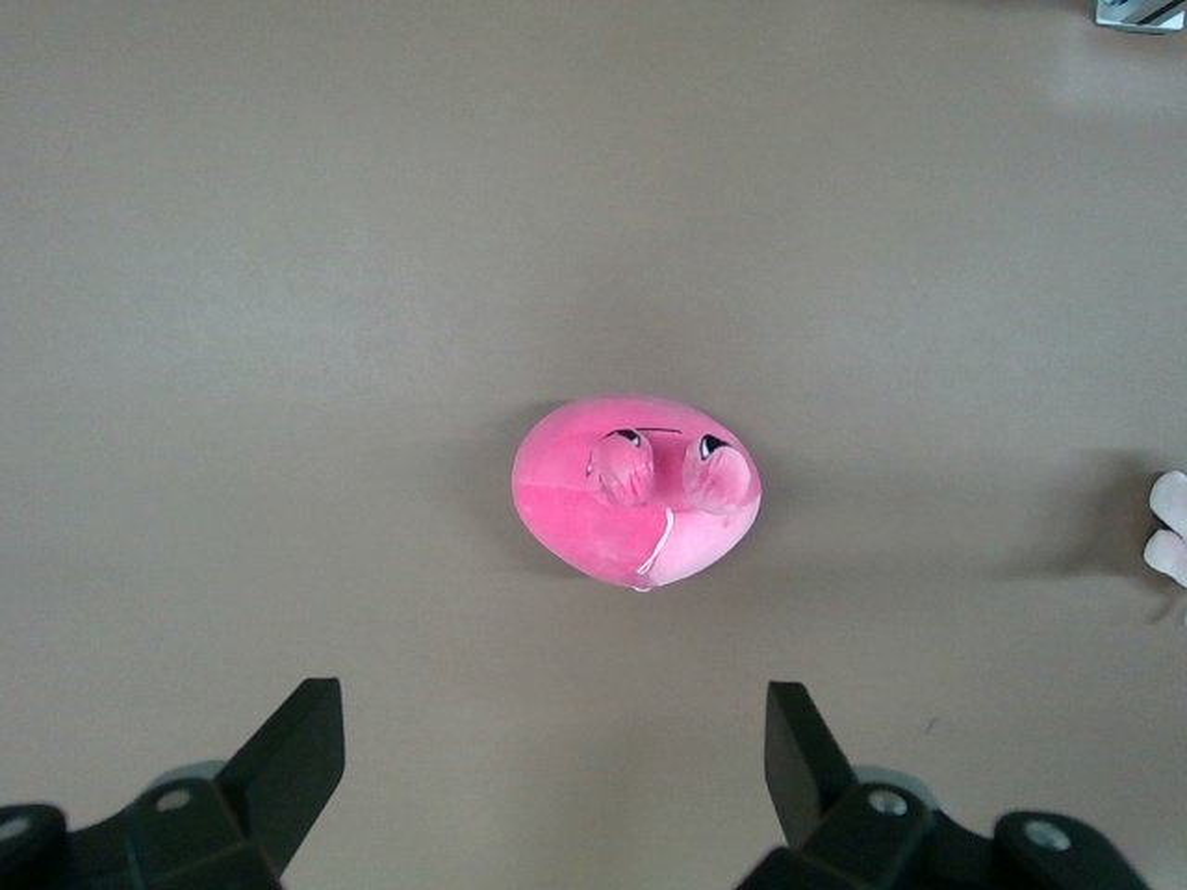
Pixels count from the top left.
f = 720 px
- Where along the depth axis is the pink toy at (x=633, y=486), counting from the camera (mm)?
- 459 millimetres
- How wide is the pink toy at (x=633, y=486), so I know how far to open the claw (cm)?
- 17.6 centimetres
